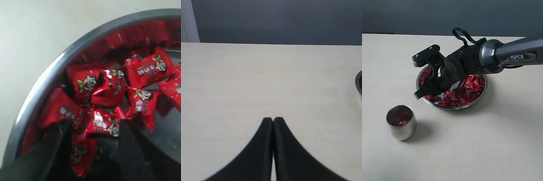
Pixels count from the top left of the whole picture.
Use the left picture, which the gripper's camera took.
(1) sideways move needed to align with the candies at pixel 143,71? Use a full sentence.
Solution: Measured sideways from the fingers, the position of the candies at pixel 143,71 is 3.9 centimeters right.
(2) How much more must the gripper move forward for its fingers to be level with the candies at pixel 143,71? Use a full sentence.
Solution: The approach-axis offset between the TCP and the candies at pixel 143,71 is 4.7 centimeters.
